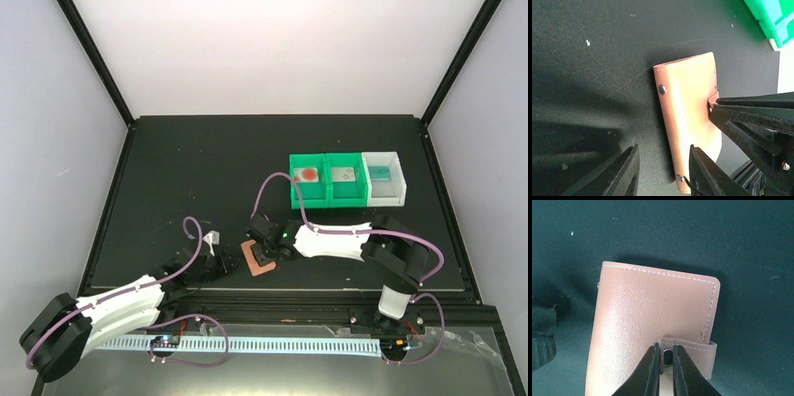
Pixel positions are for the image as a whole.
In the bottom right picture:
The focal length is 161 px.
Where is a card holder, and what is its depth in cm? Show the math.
Position in the image: (646, 310)
Opposite edges: (593, 328), (716, 344)
Span in pixels = √((716 - 593)² + (344 - 328)²) = 124 px
Physical span ≈ 7.9 cm
Distance from the camera = focal length · physical span / span in pixels = 161 · 7.9 / 124 = 10.3 cm
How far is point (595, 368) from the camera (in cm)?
10.2
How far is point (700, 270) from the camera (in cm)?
10.9
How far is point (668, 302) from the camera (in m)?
0.096
